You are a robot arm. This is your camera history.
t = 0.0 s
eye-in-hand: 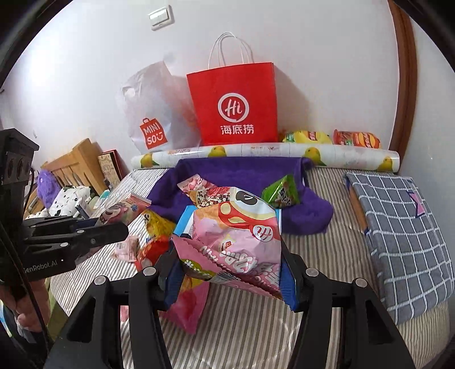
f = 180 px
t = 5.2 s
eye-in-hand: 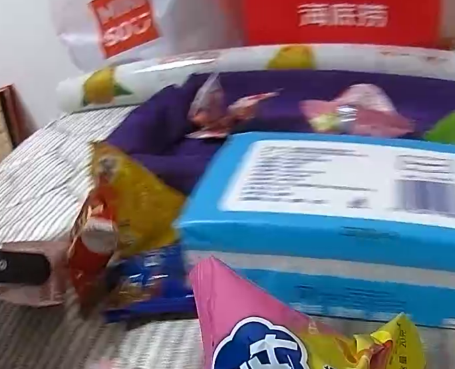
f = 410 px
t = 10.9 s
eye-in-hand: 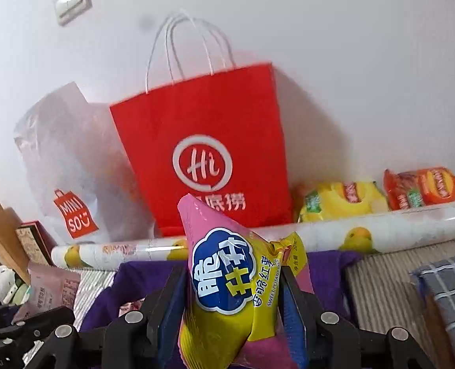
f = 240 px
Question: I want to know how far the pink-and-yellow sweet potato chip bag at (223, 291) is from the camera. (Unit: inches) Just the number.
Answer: 3.6

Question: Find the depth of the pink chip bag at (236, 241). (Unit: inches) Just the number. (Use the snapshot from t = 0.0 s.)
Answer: 3.4

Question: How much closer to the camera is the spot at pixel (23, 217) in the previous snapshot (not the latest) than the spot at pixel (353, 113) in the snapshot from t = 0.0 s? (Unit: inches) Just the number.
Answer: 3.6

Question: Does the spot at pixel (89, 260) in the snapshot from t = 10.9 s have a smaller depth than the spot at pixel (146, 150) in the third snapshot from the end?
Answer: yes

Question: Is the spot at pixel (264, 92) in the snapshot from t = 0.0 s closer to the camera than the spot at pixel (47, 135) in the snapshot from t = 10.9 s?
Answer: no

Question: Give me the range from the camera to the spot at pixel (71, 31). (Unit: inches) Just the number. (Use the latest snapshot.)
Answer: 13.1

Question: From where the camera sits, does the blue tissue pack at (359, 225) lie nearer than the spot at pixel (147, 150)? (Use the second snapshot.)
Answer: yes

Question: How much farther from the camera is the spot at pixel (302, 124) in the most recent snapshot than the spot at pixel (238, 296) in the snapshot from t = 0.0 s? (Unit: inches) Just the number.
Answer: 7.1

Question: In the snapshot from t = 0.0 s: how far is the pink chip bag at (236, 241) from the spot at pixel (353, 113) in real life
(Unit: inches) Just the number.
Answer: 23.7

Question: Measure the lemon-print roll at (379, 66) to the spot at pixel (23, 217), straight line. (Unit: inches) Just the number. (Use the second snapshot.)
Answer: 14.6

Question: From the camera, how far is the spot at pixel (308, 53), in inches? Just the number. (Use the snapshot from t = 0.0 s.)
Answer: 13.7

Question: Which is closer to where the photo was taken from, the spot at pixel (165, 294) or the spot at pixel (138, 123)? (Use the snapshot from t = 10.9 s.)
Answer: spot at pixel (165, 294)

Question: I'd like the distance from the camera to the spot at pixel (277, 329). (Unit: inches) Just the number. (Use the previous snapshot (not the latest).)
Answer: 4.0

